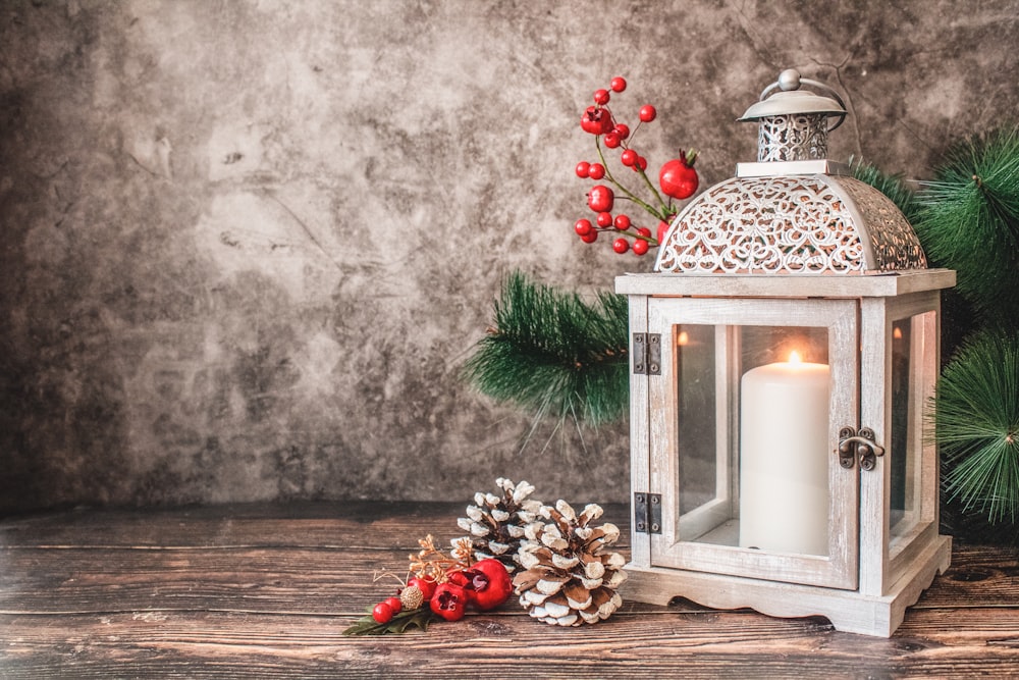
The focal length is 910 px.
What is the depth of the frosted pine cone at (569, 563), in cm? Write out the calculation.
Edge pixels: (563, 500), (563, 626)
Actual size ≈ 14.4 cm
Size in the image = 626 - 500 = 126 px
Depth = focal length · actual size / size in the image = 910 · 14.4 / 126 = 104.0 cm
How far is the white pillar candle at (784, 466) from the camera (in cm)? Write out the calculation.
Edge pixels: (792, 351), (790, 554)
Actual size ≈ 22.1 cm
Size in the image = √((792 - 790)² + (554 - 351)²) = 203 px
Depth = focal length · actual size / size in the image = 910 · 22.1 / 203 = 99.1 cm
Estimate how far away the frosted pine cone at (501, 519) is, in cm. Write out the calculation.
Edge pixels: (504, 477), (479, 559)
Actual size ≈ 11.0 cm
Size in the image = √((504 - 479)² + (559 - 477)²) = 86 px
Depth = focal length · actual size / size in the image = 910 · 11.0 / 86 = 116.4 cm
